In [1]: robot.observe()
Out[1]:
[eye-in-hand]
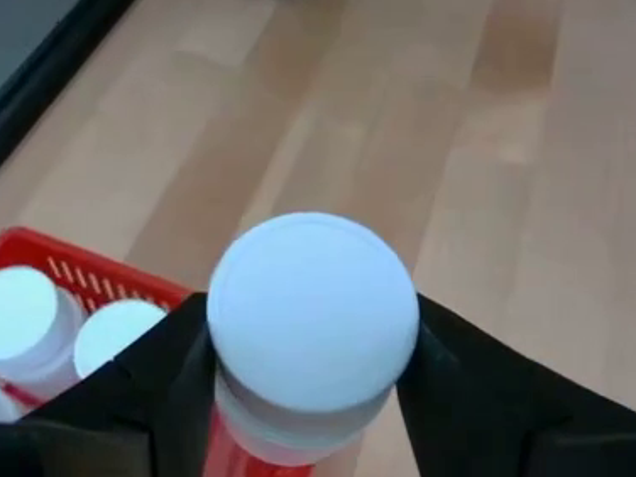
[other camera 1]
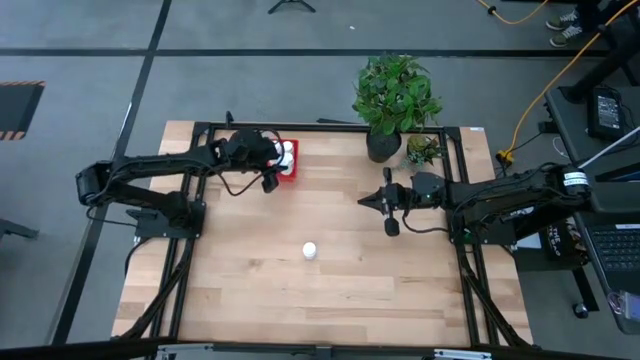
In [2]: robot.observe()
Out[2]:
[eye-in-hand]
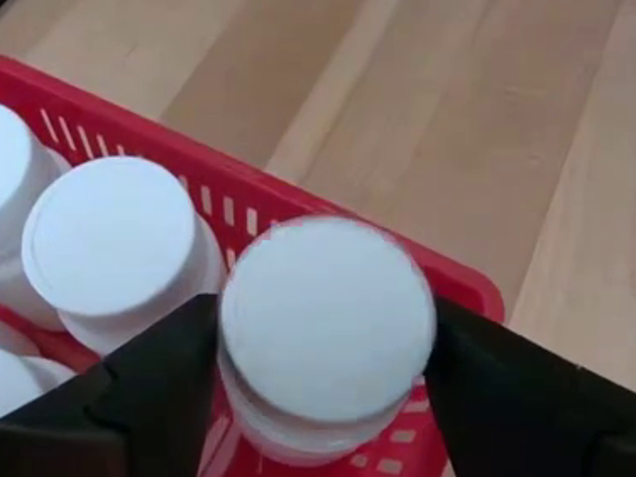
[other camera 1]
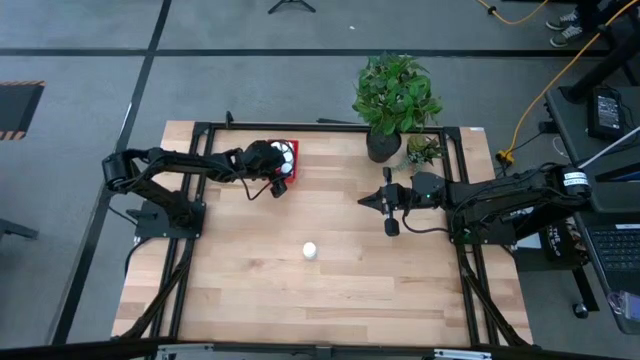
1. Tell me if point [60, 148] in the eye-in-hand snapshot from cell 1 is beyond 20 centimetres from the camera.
Yes
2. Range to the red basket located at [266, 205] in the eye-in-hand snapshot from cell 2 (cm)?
13.0 centimetres
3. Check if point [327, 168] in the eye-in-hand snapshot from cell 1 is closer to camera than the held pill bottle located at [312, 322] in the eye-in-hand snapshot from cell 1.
No
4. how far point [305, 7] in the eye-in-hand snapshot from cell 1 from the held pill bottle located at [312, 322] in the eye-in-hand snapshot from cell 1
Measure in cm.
34.0 centimetres
